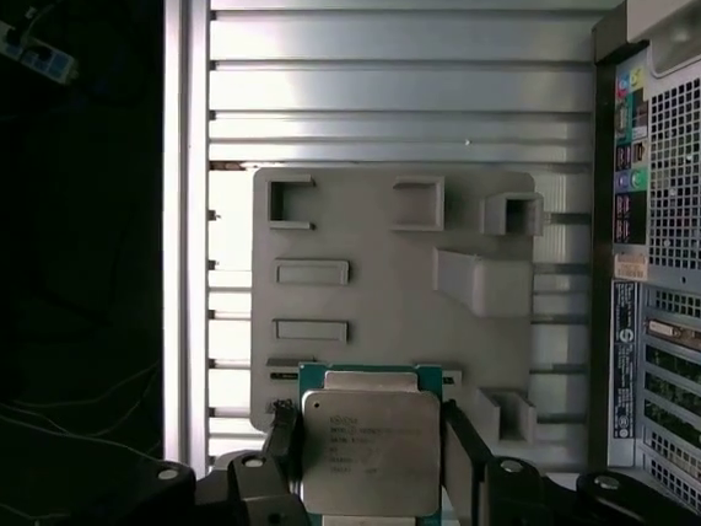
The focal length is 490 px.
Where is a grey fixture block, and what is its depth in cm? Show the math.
Position in the image: (494, 286)
Opposite edges: (477, 315), (485, 258)
Size in the image = √((485 - 477)² + (315 - 258)²) = 58 px
Physical size ≈ 2.9 cm
Distance from the camera = focal length · physical size / size in the image = 490 · 2.9 / 58 = 24.5 cm
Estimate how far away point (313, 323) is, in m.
0.367
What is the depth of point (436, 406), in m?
0.147
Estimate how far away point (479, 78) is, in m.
0.376
